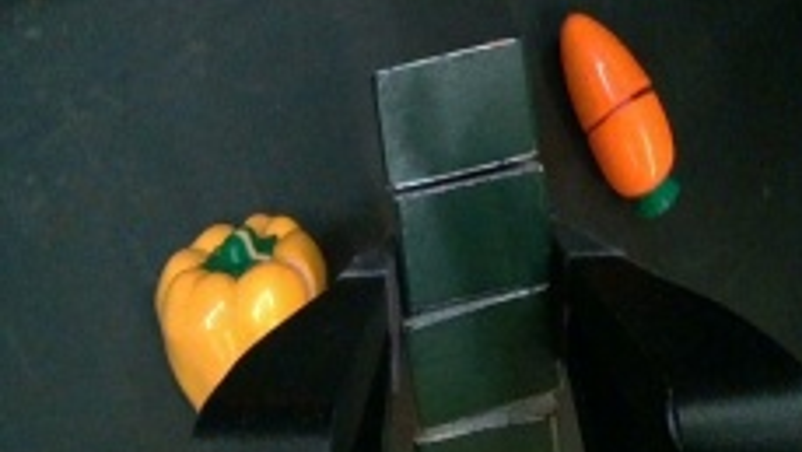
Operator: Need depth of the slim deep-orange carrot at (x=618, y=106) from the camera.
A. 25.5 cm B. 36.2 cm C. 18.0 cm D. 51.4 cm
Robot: A
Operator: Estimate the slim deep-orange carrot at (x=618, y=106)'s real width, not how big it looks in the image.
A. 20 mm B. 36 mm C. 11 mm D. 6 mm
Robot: B
